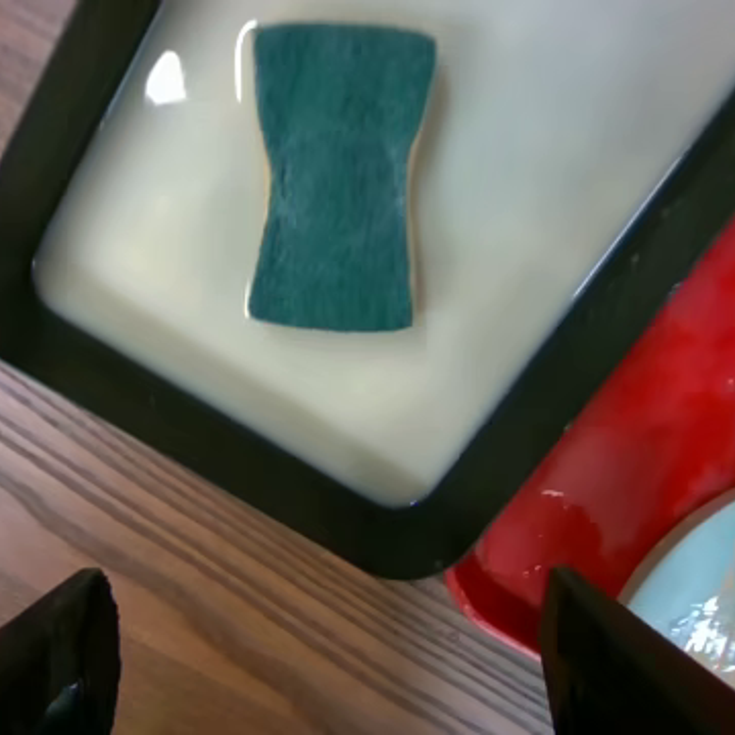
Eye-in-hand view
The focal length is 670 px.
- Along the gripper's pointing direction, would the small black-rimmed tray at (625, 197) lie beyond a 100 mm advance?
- Yep.
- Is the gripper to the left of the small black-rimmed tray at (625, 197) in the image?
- Yep.
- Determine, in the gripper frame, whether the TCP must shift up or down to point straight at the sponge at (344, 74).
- Up.
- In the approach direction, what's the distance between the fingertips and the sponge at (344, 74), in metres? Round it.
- Roughly 0.14 m.
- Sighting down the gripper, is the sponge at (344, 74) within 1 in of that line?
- Nope.
